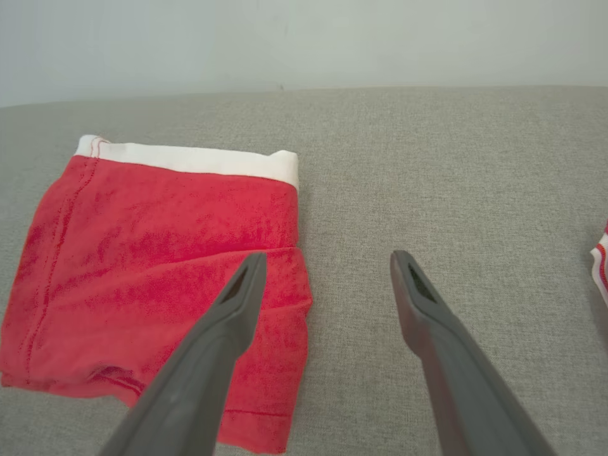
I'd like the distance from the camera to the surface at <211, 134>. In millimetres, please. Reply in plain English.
Measured from the camera, the surface at <211, 134> is 327 millimetres away.

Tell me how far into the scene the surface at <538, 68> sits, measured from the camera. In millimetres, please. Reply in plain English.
The range from the camera to the surface at <538, 68> is 433 millimetres.

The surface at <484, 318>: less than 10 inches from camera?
Yes.

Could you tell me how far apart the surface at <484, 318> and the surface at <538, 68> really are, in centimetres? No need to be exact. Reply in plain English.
The 3D distance between the surface at <484, 318> and the surface at <538, 68> comes to 46 centimetres.

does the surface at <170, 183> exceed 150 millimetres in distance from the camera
Yes.

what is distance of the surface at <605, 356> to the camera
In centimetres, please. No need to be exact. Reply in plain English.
The z-distance from the camera to the surface at <605, 356> is 15 centimetres.

